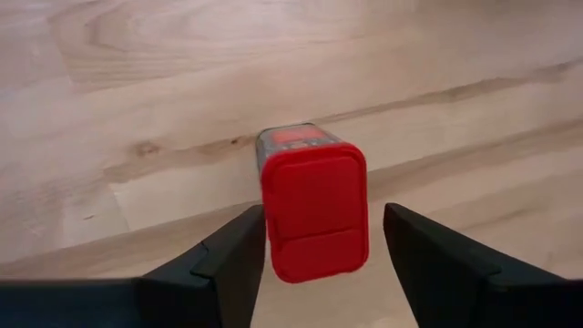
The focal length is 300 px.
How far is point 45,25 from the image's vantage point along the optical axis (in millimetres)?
163

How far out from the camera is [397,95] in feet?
0.69

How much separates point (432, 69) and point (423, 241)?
0.574ft

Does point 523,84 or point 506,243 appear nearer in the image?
point 523,84

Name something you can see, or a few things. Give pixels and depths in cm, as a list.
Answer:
- red-lidded boxy paprika tin (313, 214): 13.2 cm

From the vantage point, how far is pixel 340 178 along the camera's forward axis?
0.13 metres

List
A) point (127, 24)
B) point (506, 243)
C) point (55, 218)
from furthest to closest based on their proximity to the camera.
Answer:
point (506, 243) > point (55, 218) > point (127, 24)

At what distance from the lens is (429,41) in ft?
0.67

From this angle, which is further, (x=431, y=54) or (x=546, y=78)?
(x=546, y=78)

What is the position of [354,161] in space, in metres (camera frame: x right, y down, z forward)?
(0.027, -0.002, 0.129)

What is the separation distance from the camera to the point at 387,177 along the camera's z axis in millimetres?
229

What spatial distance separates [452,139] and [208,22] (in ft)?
0.64

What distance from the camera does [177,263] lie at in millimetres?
62

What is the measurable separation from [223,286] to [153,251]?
173mm

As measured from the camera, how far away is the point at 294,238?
0.435 feet

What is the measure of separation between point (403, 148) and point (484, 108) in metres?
0.07

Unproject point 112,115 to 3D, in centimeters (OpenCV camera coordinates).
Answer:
(-11.3, -3.2, 18.2)

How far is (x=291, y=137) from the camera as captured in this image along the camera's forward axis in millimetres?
172
